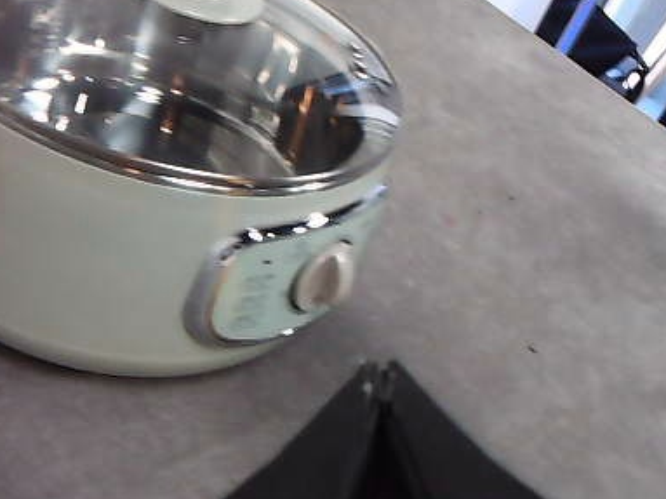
To grasp the shiny round knob at (326,279), the jaws have to slide left.
The camera depth at the shiny round knob at (326,279) is 37 centimetres.
